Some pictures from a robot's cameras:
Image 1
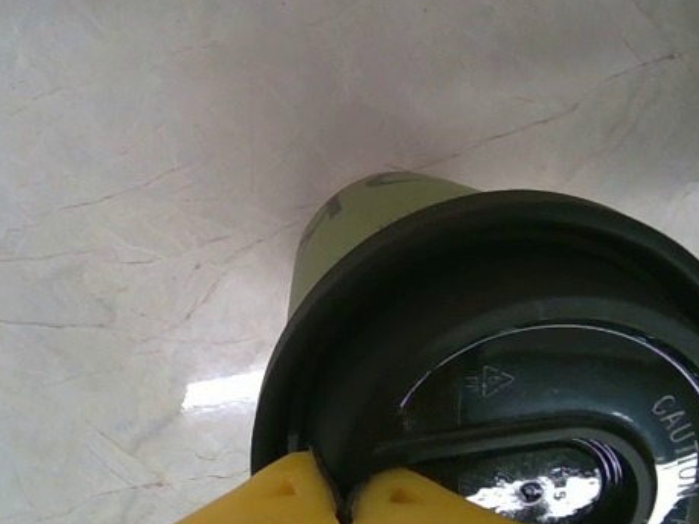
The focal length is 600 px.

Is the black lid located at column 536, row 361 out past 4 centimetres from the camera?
Yes
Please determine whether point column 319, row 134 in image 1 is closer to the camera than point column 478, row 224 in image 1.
No
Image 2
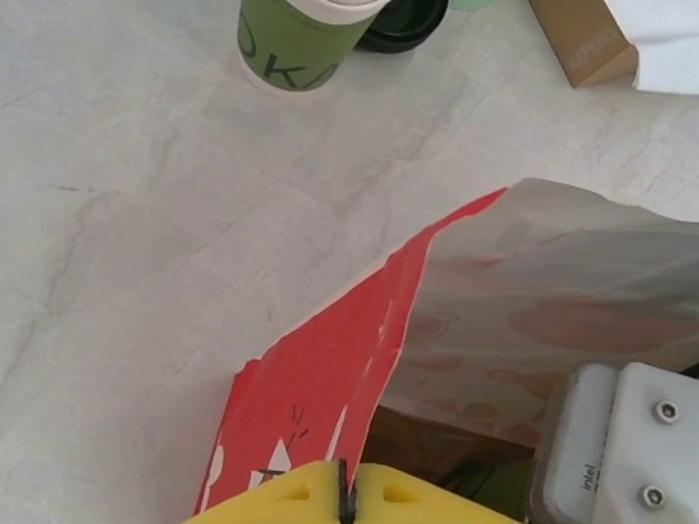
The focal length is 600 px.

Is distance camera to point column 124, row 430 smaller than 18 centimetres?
No
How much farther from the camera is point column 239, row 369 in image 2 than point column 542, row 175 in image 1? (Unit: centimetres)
12 centimetres
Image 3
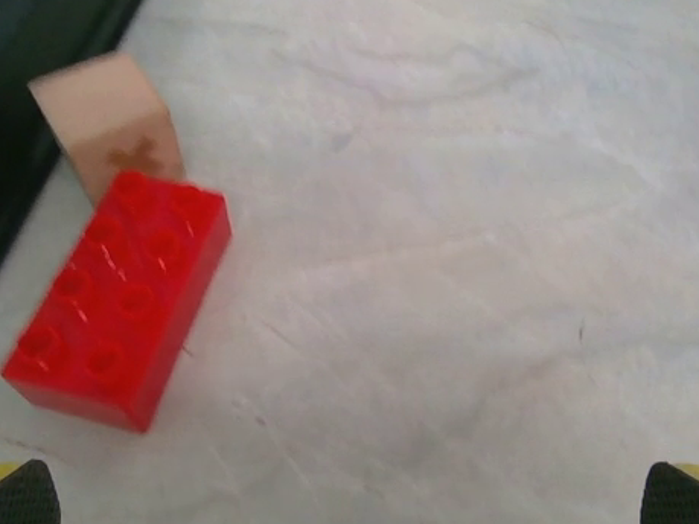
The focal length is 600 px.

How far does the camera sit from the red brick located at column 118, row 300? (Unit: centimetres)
14 centimetres
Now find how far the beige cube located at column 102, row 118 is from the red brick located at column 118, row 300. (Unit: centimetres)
5 centimetres
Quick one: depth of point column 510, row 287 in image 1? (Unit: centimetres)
8 centimetres
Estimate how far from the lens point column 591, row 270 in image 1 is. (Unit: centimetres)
9 centimetres
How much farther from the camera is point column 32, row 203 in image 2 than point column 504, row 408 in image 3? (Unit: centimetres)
16 centimetres
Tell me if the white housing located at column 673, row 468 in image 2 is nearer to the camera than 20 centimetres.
Yes
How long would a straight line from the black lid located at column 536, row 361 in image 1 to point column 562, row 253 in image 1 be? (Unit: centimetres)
2 centimetres
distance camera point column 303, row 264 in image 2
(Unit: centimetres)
36 centimetres
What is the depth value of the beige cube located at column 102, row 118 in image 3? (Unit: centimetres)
16 centimetres
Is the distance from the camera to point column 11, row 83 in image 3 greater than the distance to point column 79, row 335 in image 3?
Yes
